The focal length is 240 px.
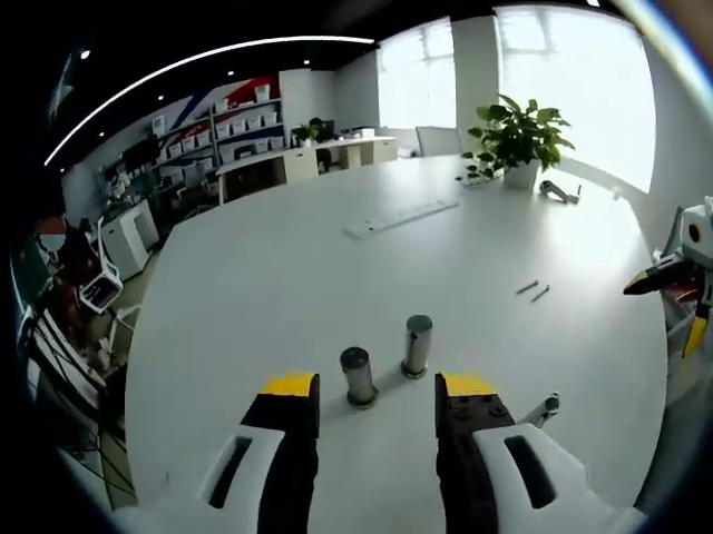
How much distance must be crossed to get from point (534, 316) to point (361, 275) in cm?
23.9

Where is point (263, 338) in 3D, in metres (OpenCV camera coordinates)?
(-0.123, 0.076, 0.238)

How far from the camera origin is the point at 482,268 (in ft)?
1.06

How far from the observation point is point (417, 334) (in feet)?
0.53

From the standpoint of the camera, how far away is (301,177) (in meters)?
2.52

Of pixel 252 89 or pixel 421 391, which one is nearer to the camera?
pixel 421 391

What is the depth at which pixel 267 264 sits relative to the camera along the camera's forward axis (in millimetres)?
365

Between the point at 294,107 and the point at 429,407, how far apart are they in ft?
17.58

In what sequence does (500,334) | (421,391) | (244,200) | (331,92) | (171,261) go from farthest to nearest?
(331,92)
(244,200)
(171,261)
(500,334)
(421,391)

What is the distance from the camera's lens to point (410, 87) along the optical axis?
8.979 ft

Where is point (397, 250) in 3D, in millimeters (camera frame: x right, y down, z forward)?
(40, -33, 375)

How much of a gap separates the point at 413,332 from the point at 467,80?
3.05 metres

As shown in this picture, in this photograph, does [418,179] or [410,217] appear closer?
[410,217]

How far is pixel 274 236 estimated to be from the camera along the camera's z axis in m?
0.45

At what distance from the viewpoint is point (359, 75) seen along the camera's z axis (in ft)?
11.01

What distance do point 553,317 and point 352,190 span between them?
1.990ft

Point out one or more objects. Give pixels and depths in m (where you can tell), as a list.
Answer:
- white table (257, 268): 0.357 m
- potted plant (515, 136): 0.604 m
- office chair (98, 292)

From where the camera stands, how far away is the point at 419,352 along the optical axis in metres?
0.17
